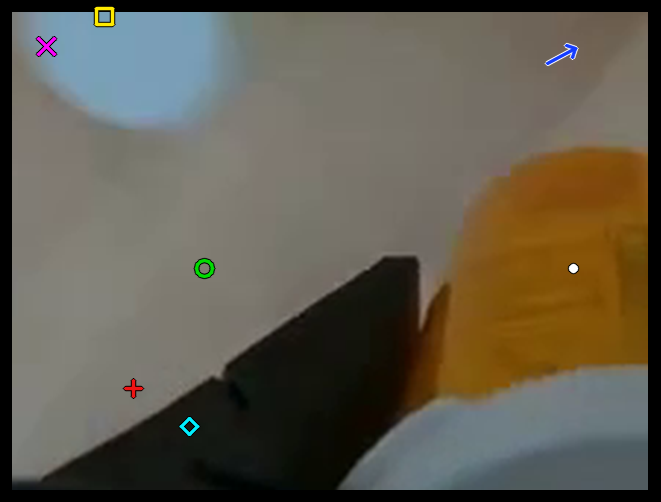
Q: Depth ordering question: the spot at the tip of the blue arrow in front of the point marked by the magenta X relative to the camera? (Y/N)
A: N
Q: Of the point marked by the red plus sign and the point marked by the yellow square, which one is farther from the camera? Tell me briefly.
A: The point marked by the red plus sign, I'd say.
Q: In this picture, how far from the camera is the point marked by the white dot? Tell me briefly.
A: It's about 79 millimetres away.
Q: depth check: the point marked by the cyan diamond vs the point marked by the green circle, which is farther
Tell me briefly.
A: The point marked by the green circle is more distant.
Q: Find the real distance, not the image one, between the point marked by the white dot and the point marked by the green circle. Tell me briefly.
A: Looks like 152 millimetres.
